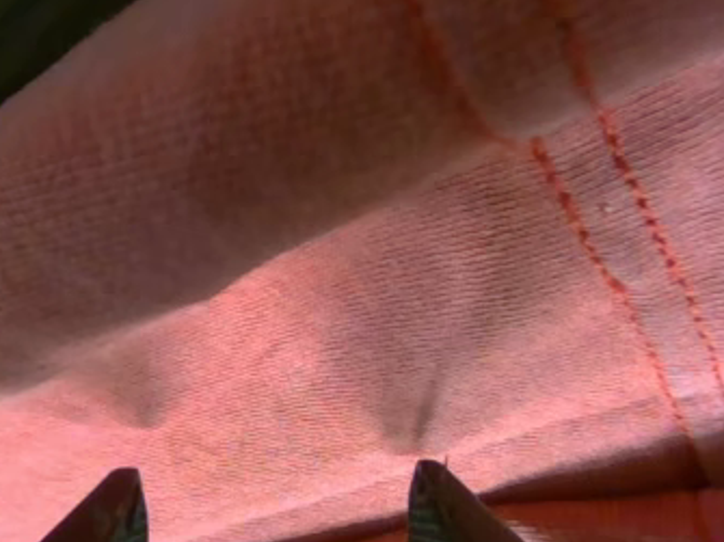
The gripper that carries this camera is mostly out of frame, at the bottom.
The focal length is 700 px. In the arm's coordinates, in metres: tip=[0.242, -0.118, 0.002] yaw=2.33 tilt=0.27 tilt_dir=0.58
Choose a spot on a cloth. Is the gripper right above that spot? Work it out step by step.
Cloth: pixel (483, 191)
Going straight down, the gripper lands at: (275, 447)
Gap right in the picture ≈ 0.022 m
Gap up in the picture ≈ 0.045 m
Picture right, in the arm's axes = (cos(yaw), sin(yaw)) = (cos(2.33), sin(2.33)) = (-0.688, 0.725)
Picture up, in the arm's axes = (-sin(yaw), cos(yaw)) = (-0.725, -0.688)
Move = gap right * picture right + gap up * picture up = 0.022 * (-0.688, 0.725) + 0.045 * (-0.725, -0.688) = (-0.048, -0.015) m
Target = tip + move = (0.242, -0.118) + (-0.048, -0.015) = (0.194, -0.133) m
Distance to move = sqrt((-0.048)^2 + (-0.015)^2) = 0.050 m
Lined up (within 0.02 m)? 0.050 >= 0.02, so no
